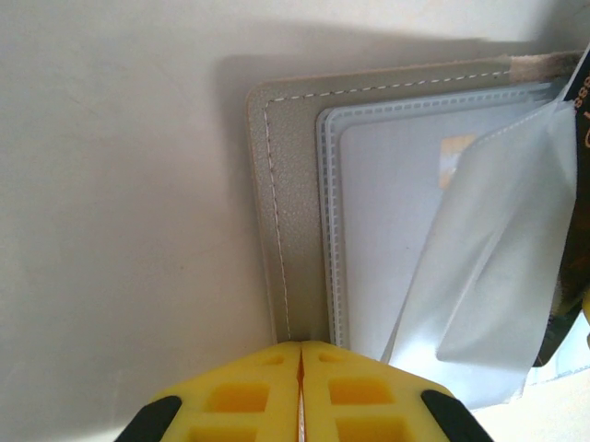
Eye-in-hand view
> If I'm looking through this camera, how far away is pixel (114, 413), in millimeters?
About 80 mm
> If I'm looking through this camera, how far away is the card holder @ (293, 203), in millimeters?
About 75 mm
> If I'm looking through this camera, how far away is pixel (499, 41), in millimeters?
About 77 mm
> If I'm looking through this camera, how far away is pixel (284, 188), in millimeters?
About 74 mm
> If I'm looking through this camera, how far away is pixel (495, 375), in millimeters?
About 112 mm
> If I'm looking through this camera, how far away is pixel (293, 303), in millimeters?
About 82 mm
